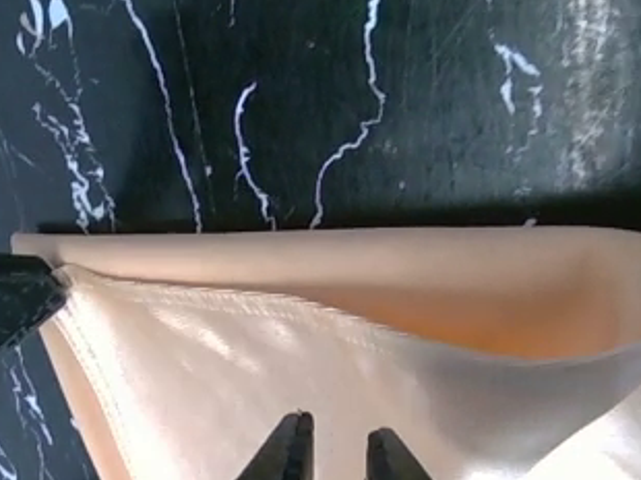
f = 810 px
Estimate depth: pixel <412, 371>. Answer in mm. Just the number.
175
Which one's nearer, pixel <147, 212> or pixel <499, 334>?
pixel <499, 334>
how far is pixel <412, 371> from pixel <27, 303> in real life
Answer in mm. Just the number.
135
How far is pixel <505, 42> from where the picture was taken in mm? Just the number.
149
Of pixel <162, 63> and pixel <139, 311>, which one is farther from the camera?
pixel <139, 311>
Distance of pixel <162, 63> relative to pixel <505, 42> in mm? Just the number.
96
dist pixel <499, 334> to pixel <139, 311> in mm? Just the number.
130
